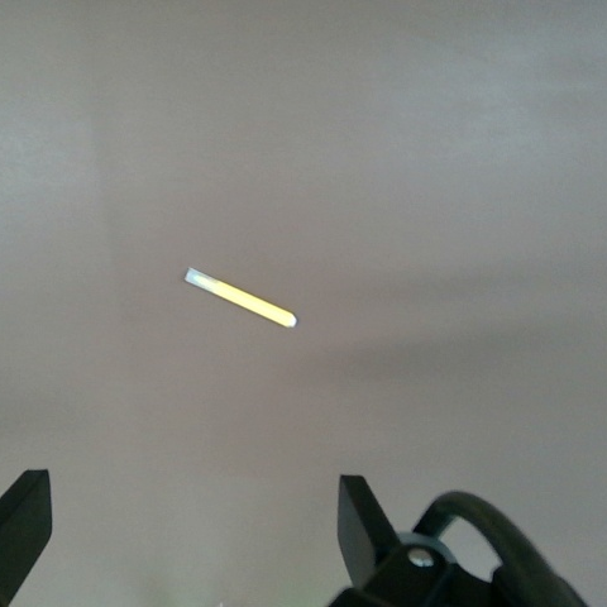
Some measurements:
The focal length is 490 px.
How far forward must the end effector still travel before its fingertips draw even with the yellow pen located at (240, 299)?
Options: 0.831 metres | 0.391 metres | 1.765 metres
0.391 metres
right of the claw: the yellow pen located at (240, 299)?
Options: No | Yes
Yes
